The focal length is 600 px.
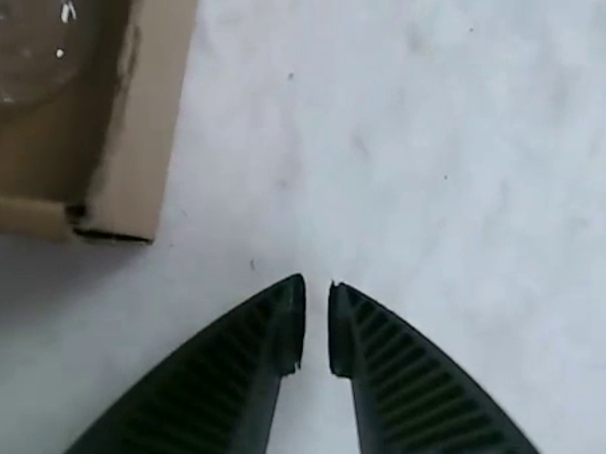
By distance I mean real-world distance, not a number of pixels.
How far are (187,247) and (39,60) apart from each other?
0.053 metres

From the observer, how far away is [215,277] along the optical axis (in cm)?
14.0

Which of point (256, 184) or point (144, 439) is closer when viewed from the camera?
point (144, 439)

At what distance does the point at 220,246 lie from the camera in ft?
0.462

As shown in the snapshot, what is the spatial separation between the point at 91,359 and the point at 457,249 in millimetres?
87

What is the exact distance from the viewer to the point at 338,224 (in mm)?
141

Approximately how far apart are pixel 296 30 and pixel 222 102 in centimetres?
2.5

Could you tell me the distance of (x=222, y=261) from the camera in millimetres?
140

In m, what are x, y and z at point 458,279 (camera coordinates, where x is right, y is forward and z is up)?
(0.037, 0.140, -0.013)

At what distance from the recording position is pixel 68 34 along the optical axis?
5.57 inches

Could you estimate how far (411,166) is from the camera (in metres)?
0.143

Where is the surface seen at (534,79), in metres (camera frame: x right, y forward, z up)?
(0.057, 0.145, 0.036)

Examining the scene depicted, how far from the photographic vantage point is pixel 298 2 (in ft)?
0.475

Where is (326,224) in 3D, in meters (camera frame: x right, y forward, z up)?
(0.006, 0.141, 0.000)

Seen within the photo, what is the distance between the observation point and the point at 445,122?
0.473ft

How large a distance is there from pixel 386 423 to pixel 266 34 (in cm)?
9.6

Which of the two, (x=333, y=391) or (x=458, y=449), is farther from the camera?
(x=333, y=391)

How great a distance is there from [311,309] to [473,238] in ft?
0.137

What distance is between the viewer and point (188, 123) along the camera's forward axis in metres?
0.143

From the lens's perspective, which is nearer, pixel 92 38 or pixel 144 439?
pixel 144 439
